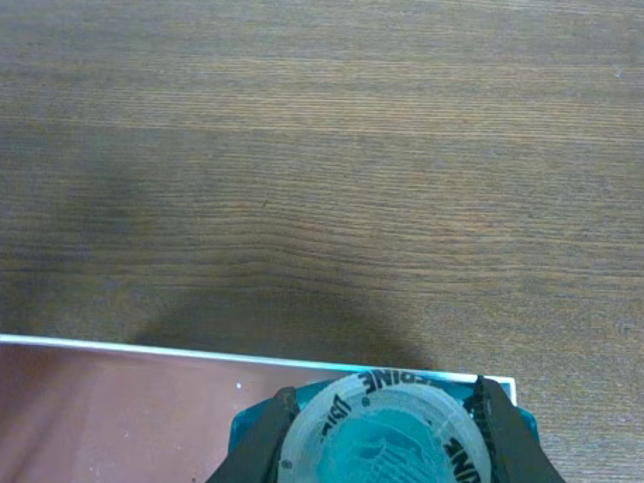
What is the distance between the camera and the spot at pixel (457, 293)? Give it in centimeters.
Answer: 25.6 centimeters
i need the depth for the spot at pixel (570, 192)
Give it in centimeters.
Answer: 27.6 centimeters
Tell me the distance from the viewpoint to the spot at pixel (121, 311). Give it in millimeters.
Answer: 265 millimeters
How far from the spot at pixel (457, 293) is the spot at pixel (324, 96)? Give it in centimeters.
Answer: 15.9 centimeters
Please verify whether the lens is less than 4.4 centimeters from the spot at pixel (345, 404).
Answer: nope
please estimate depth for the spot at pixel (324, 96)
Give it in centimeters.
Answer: 31.1 centimeters
